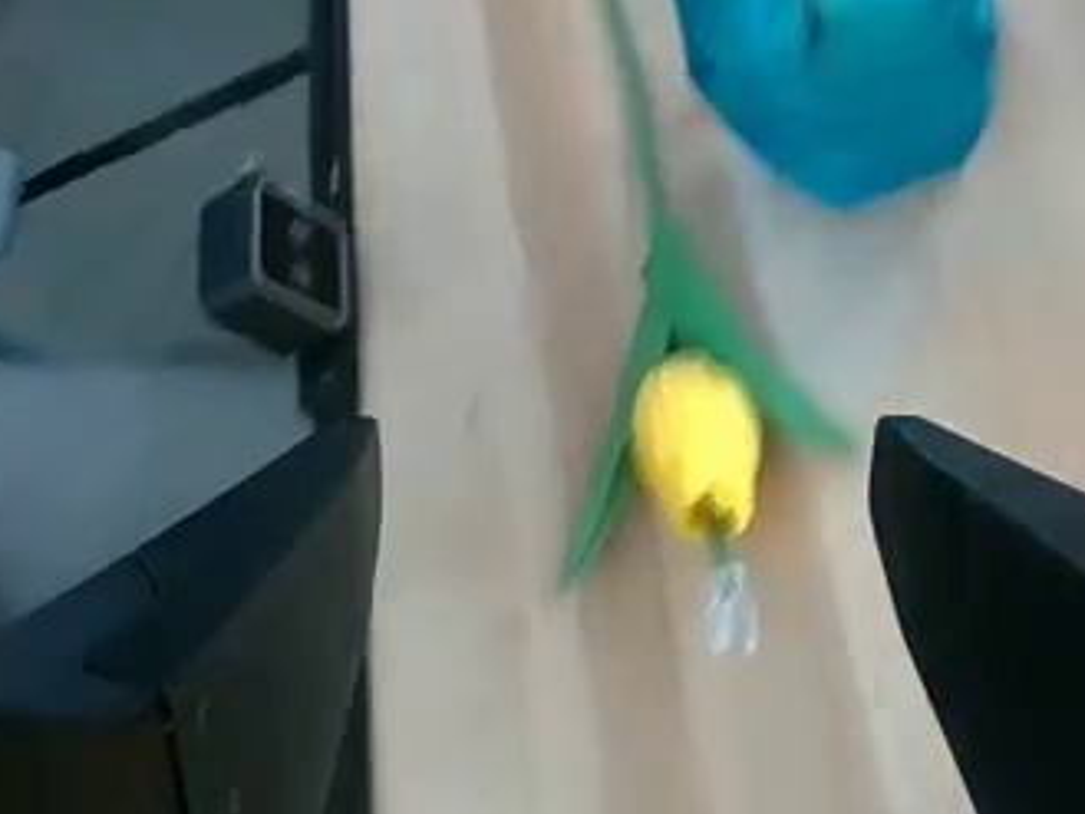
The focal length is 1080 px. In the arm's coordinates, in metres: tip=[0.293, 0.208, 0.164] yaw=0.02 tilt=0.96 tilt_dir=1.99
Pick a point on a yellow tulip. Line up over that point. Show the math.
Yellow tulip: pixel (694, 439)
Going straight down, the gripper lands at: (974, 689)
Offset right in the image ≈ -0.051 m
Offset up in the image ≈ 0.058 m
Image right, in the arm's axes = (cos(yaw), sin(yaw)) = (cos(0.02), sin(0.02)) = (1.000, 0.020)
Image up, in the arm's axes = (-sin(yaw), cos(yaw)) = (-0.020, 1.000)
Move = offset right · image right + offset up · image up = -0.051 · (1.000, 0.020) + 0.058 · (-0.020, 1.000) = (-0.052, 0.057) m
Goal = tip + move = (0.293, 0.208) + (-0.052, 0.057) = (0.241, 0.265) m
Distance to move = √((-0.052)² + 0.057²) = 0.077 m
Already lined up (within 0.02 m)? 0.077 ≥ 0.02, so no
